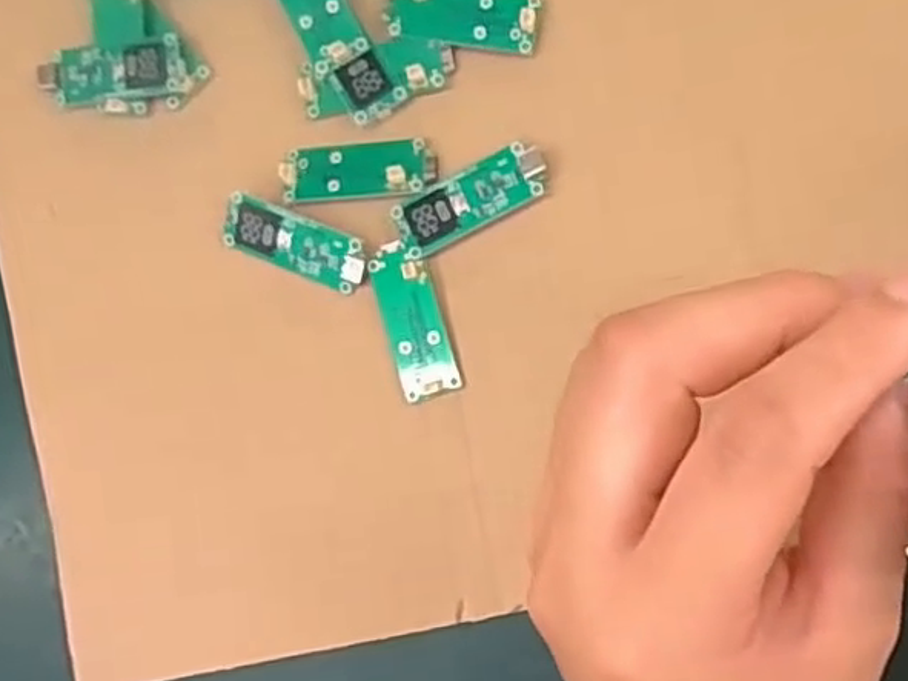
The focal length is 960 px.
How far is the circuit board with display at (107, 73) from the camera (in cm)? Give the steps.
Endpoints: (40, 87), (190, 70)
Real size ≈ 5.1 cm
Size in the image = √((190 − 40)² + (87 − 70)²) = 151 px
Depth = focal length × real size / size in the image = 960 × 5.1 / 151 = 32.4 cm
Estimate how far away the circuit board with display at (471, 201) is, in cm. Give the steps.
Endpoints: (400, 238), (546, 162)
Real size ≈ 5.3 cm
Size in the image = √((546 − 400)² + (238 − 162)²) = 165 px
Depth = focal length × real size / size in the image = 960 × 5.3 / 165 = 30.8 cm
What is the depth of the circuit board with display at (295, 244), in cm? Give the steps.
Endpoints: (225, 215), (368, 273)
Real size ≈ 5.1 cm
Size in the image = √((368 − 225)² + (273 − 215)²) = 154 px
Depth = focal length × real size / size in the image = 960 × 5.1 / 154 = 31.8 cm
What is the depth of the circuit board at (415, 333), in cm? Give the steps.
Endpoints: (388, 243), (436, 398)
Real size ≈ 5.3 cm
Size in the image = √((436 − 388)² + (398 − 243)²) = 162 px
Depth = focal length × real size / size in the image = 960 × 5.3 / 162 = 31.4 cm
